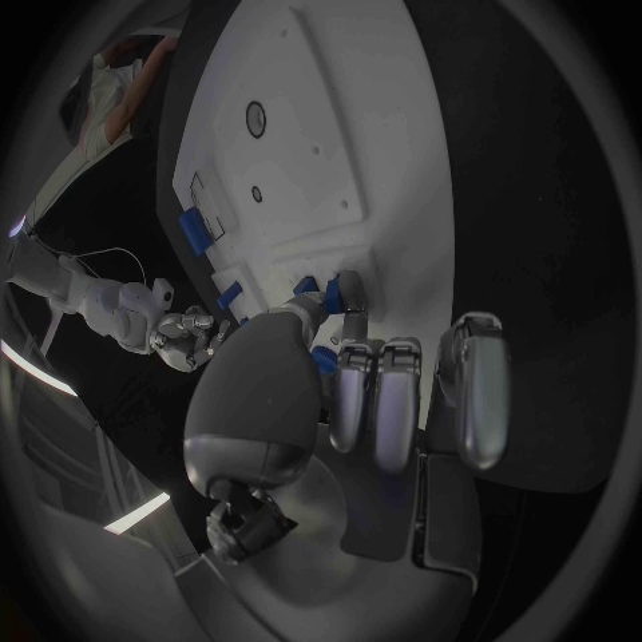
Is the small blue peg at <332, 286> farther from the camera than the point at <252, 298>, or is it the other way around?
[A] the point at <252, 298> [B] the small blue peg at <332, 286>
A
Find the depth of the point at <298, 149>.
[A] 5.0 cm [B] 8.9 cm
B
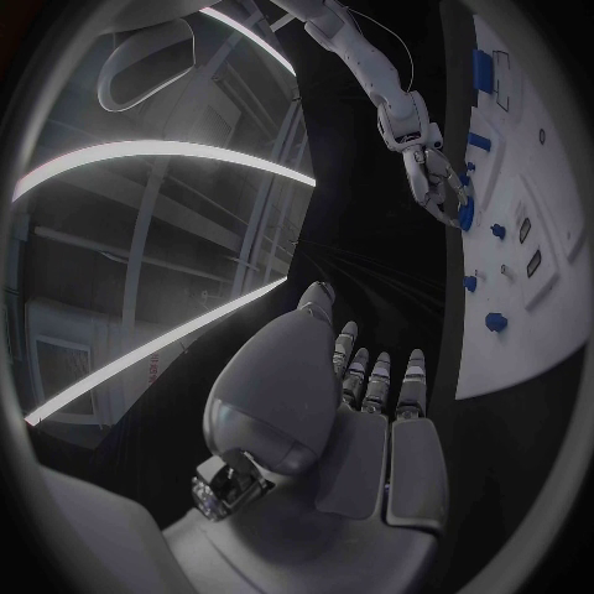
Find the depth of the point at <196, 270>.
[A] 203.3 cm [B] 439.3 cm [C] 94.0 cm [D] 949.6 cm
A
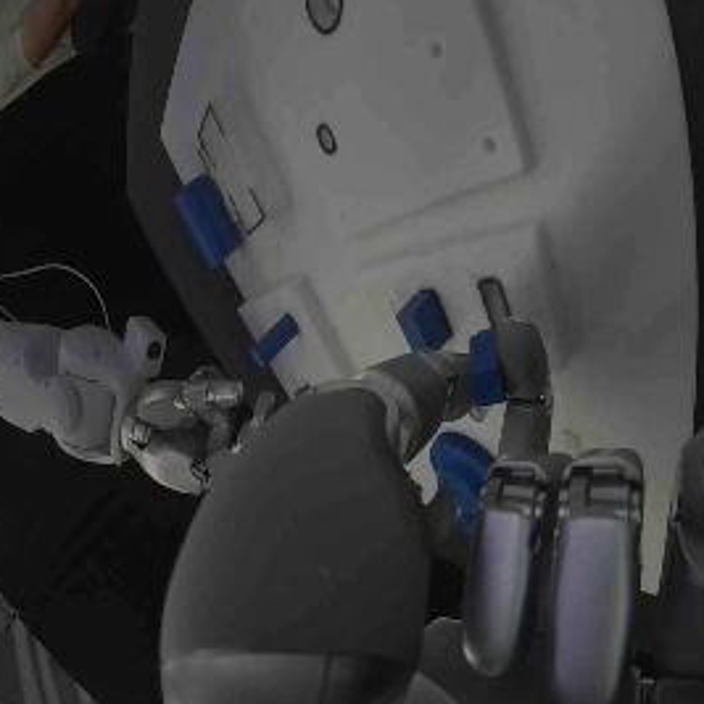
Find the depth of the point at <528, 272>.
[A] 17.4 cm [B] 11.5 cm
B
